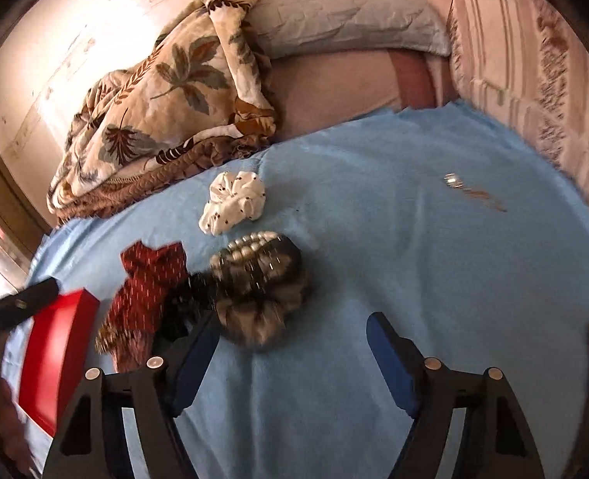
Q: I want to know how far point (x=233, y=268) is from the camera. I need it in millimetres.
A: Approximately 179 millimeters
Q: From where the camera stands, is point (x=121, y=140) or point (x=283, y=321) closer?
A: Point (x=283, y=321)
Q: Would you say point (x=117, y=365) or point (x=194, y=97) is farther from the camera?
A: Point (x=194, y=97)
Q: Give me the range from the camera to point (x=370, y=201). I need it in millimetres.
A: Approximately 245 millimeters
Q: Along the viewing direction, how far away is point (x=190, y=76), in millimetres?
A: Approximately 309 millimeters
Q: Compute the norm of the vector from point (x=233, y=268) to point (x=121, y=140). I need it in millimetres.
A: Approximately 388 millimeters
